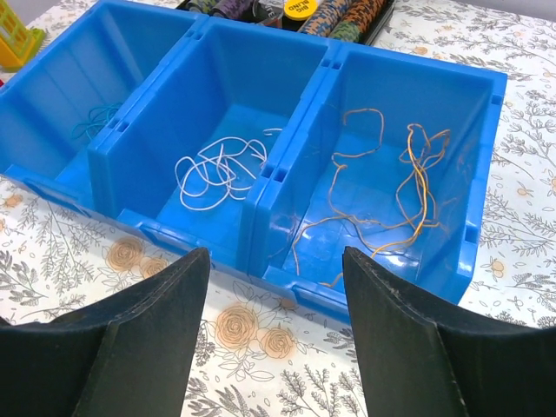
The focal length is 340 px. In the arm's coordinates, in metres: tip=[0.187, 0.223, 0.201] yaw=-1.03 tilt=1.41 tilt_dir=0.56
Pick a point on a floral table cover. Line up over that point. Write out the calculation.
Floral table cover: at (273, 358)
Going straight down, the gripper lands at: (296, 338)
Offset right in the picture ≈ -0.021 m
Offset up in the picture ≈ -0.017 m
Picture right, in the arm's axes = (cos(yaw), sin(yaw)) = (cos(-1.03), sin(-1.03)) = (0.515, -0.857)
Picture up, in the arm's axes = (-sin(yaw), cos(yaw)) = (0.857, 0.515)
Move = offset right × picture right + offset up × picture up = -0.021 × (0.515, -0.857) + (-0.017) × (0.857, 0.515) = (-0.025, 0.009) m
Goal = tip + move = (0.187, 0.223) + (-0.025, 0.009) = (0.162, 0.232) m
Distance to move = √((-0.025)² + 0.009²) = 0.027 m
Lined up before the move (within 0.02 m)? 0.027 ≥ 0.02, so no
